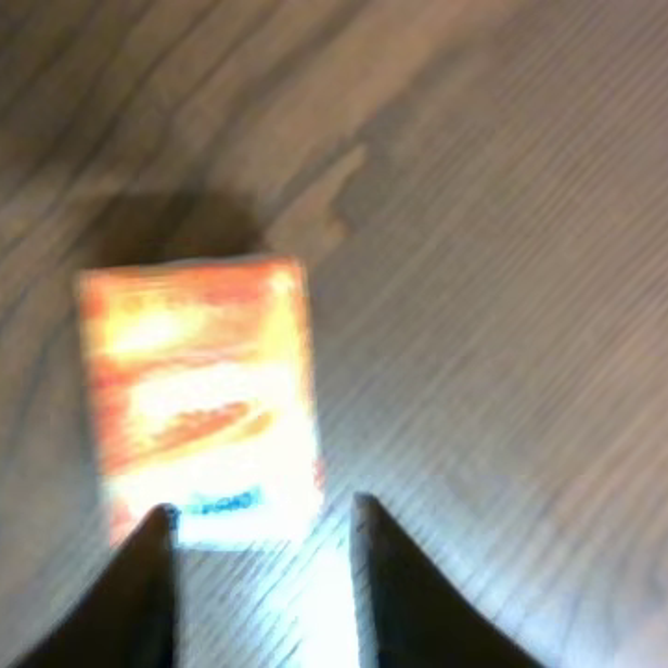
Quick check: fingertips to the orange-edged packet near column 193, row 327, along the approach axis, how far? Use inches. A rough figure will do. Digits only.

2

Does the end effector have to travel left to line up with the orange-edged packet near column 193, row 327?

yes

